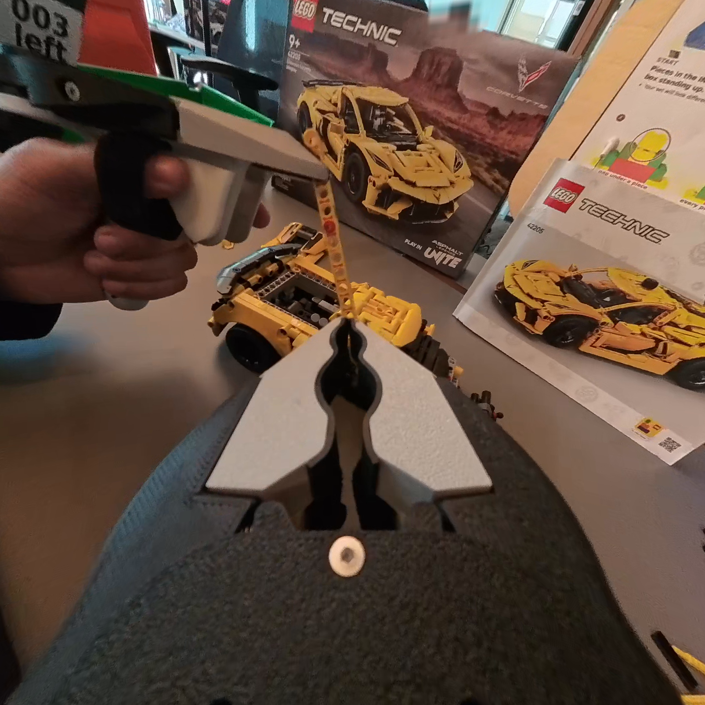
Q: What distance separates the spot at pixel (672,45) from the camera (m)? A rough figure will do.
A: I'd say 0.28 meters.
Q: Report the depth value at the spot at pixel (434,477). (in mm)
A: It's roughly 66 millimeters from the lens.
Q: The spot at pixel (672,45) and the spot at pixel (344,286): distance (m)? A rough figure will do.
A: My estimate is 0.42 meters.
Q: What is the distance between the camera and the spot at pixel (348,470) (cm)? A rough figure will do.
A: Somewhere near 22 centimeters.
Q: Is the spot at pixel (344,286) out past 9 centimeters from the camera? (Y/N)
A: Y
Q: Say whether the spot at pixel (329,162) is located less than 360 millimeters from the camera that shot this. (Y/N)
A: N
